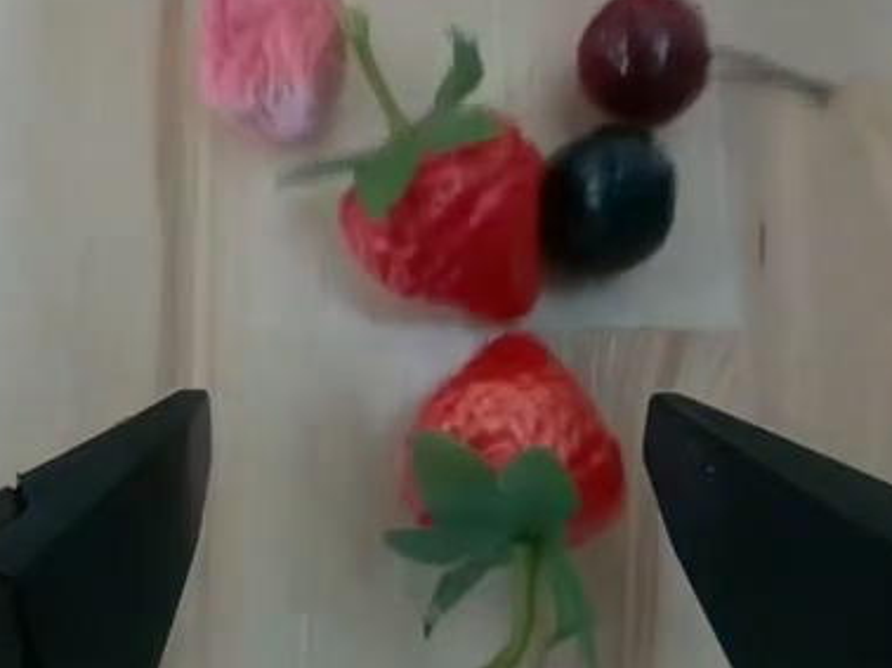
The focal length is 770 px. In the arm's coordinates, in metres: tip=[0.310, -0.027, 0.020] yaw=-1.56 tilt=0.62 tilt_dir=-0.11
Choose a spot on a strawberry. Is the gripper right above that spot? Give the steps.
Strawberry: at (520, 433)
Going straight down, the gripper lands at: (433, 425)
Gap right in the image ≈ 0.010 m
Gap up in the image ≈ -0.002 m
Image right, in the arm's axes = (cos(yaw), sin(yaw)) = (cos(-1.56), sin(-1.56)) = (0.011, -1.000)
Image up, in the arm's axes = (-sin(yaw), cos(yaw)) = (1.000, 0.011)
Move = gap right * image right + gap up * image up = 0.010 * (0.011, -1.000) + (-0.002) * (1.000, 0.011) = (-0.002, -0.010) m
New position = tip + move = (0.310, -0.027) + (-0.002, -0.010) = (0.308, -0.037) m
Distance to move = sqrt((-0.002)^2 + (-0.010)^2) = 0.010 m
Lined up (within 0.02 m)? 0.010 < 0.02, so yes
